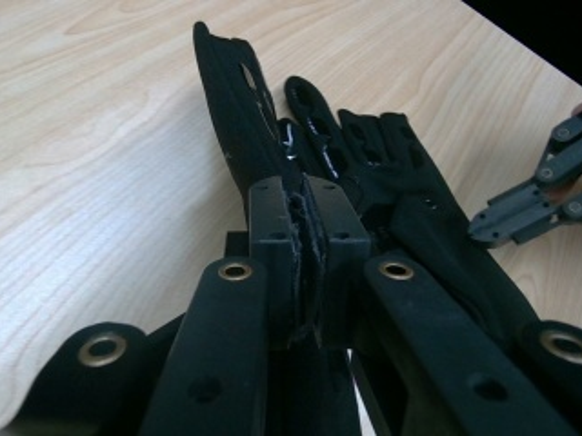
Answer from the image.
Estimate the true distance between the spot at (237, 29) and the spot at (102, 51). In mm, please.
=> 93
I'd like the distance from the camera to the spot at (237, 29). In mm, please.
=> 271
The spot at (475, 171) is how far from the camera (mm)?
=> 276
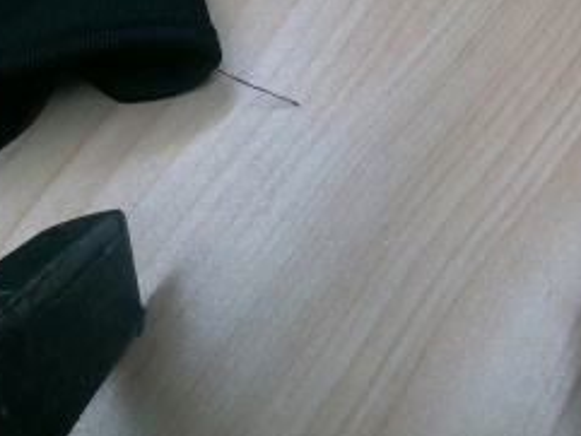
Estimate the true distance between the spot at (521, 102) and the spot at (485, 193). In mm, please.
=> 25
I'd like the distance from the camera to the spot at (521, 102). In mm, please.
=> 109
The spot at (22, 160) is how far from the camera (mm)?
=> 115
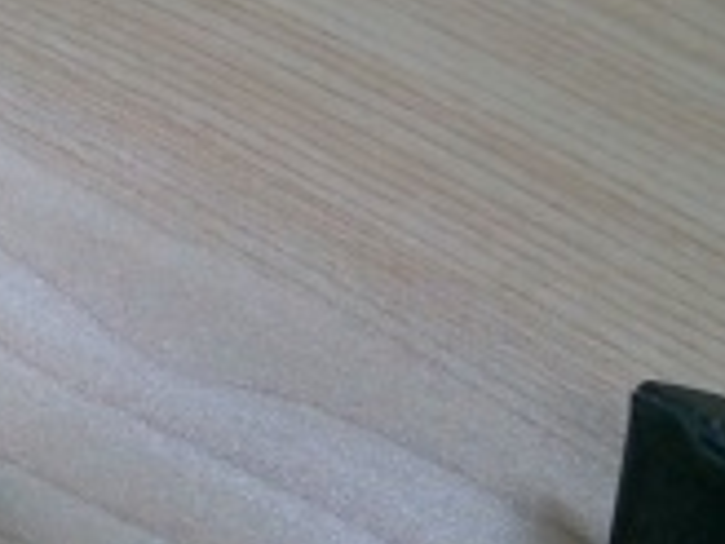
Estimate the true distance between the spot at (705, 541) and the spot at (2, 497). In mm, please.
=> 69
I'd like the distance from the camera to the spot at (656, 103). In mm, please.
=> 153
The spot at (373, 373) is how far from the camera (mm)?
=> 118
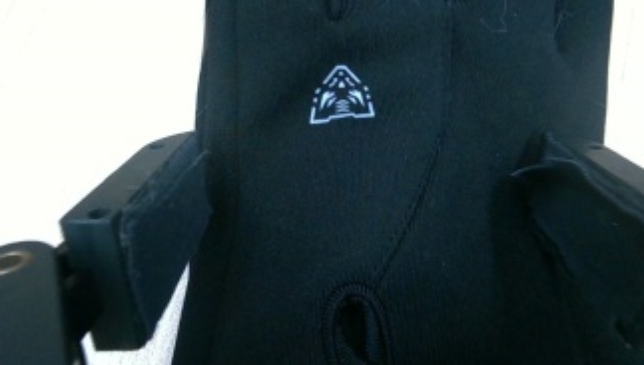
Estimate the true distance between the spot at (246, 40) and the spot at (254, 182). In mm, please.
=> 35
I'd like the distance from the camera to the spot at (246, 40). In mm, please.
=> 103
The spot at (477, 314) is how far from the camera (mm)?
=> 89
